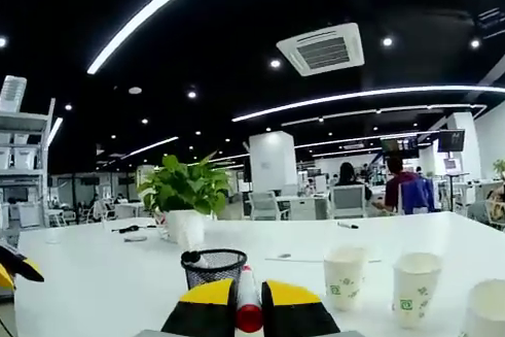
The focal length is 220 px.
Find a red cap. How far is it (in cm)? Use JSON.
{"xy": [249, 315], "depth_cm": 8.7}
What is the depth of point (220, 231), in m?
0.993
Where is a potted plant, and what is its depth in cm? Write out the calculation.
Pixel: (180, 190)
Endpoints: (163, 157), (203, 215)
Span in pixels = sqrt((203 - 163)**2 + (215 - 157)**2) = 70 px
Actual span ~ 25.3 cm
Depth = focal length * actual span / span in pixels = 220 * 25.3 / 70 = 79.5 cm
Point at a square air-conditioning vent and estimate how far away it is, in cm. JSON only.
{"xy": [333, 47], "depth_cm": 198.8}
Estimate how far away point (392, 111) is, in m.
4.427
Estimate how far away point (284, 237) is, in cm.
78.0
